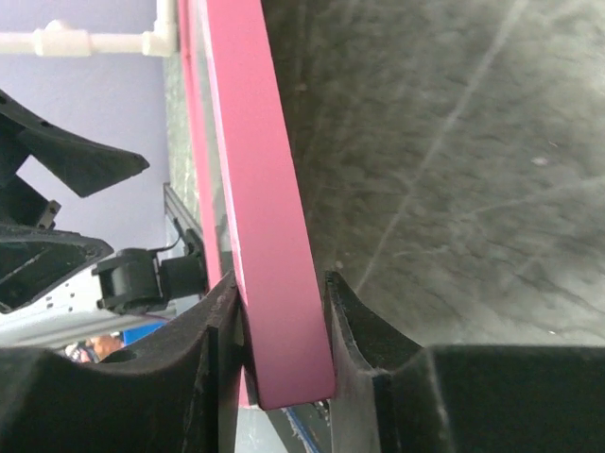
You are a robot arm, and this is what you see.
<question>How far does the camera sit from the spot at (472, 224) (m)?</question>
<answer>0.201 m</answer>
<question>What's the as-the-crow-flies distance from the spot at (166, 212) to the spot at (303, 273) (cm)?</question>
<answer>82.1 cm</answer>
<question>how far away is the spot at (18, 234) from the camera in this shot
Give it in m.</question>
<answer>0.245 m</answer>
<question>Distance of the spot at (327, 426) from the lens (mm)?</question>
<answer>368 mm</answer>
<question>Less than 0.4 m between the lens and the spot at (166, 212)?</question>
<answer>No</answer>
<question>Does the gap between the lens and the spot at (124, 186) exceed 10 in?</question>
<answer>Yes</answer>
